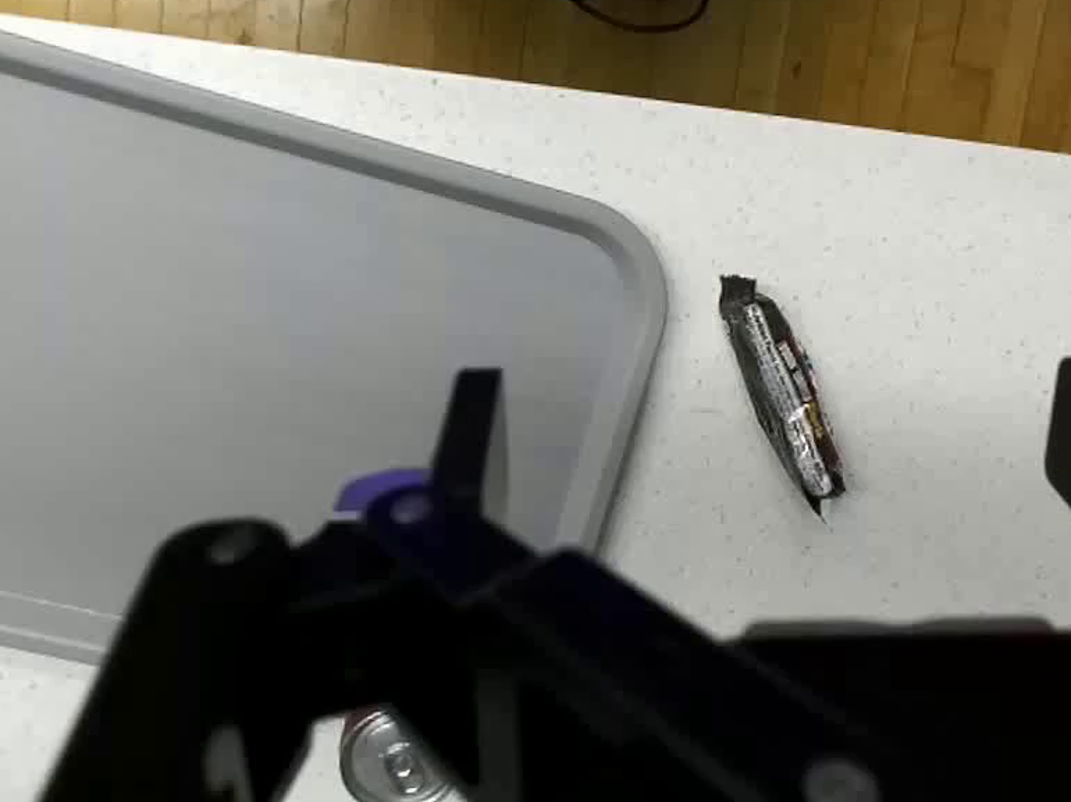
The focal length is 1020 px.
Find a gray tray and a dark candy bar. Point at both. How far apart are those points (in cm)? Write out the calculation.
Gray tray: pixel (149, 292), depth ≈ 51.5 cm
Dark candy bar: pixel (774, 359), depth ≈ 52.2 cm
Offset in the image plane ≈ 32.0 cm
Depth offset = 52.2 − 51.5 = 0.7 cm
Total distance = √(offset in the image plane² + depth offset²) = √(32.0² + 0.7²) = 32.0 cm
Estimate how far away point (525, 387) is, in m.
0.537
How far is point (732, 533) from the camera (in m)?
0.561
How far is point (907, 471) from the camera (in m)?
0.562
